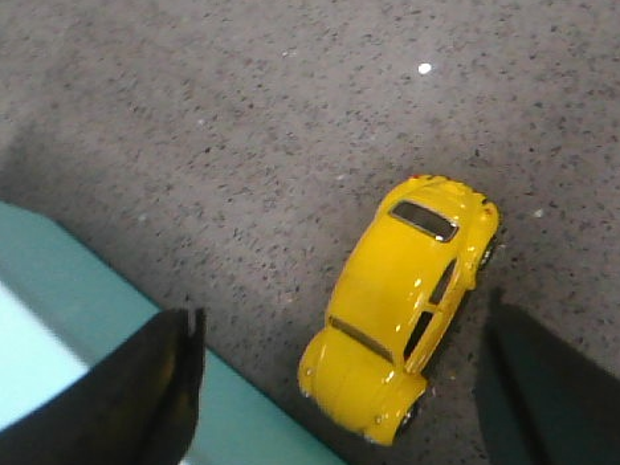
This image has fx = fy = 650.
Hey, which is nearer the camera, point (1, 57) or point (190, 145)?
Point (190, 145) is closer.
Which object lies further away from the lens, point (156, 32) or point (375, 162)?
Point (156, 32), by depth.
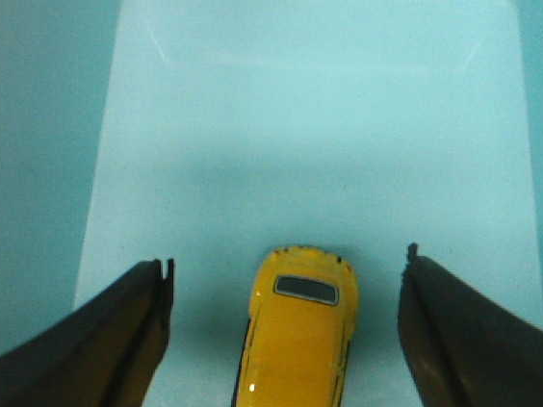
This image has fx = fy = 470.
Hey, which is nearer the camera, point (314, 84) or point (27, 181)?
Point (27, 181) is closer.
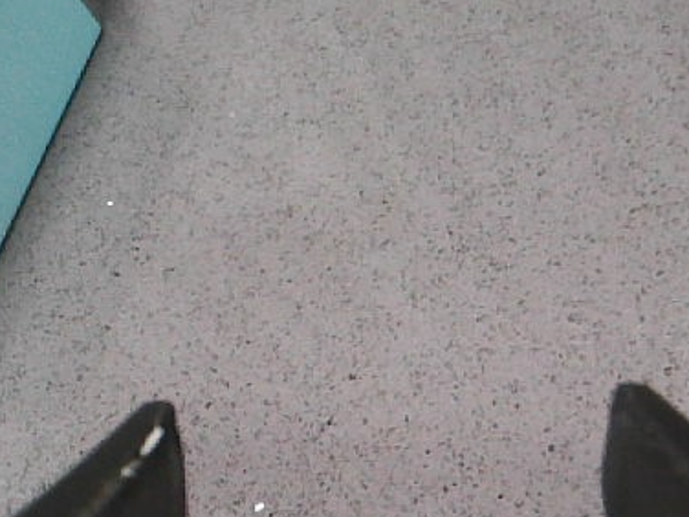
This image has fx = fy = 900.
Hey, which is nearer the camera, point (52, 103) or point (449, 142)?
Point (449, 142) is closer.
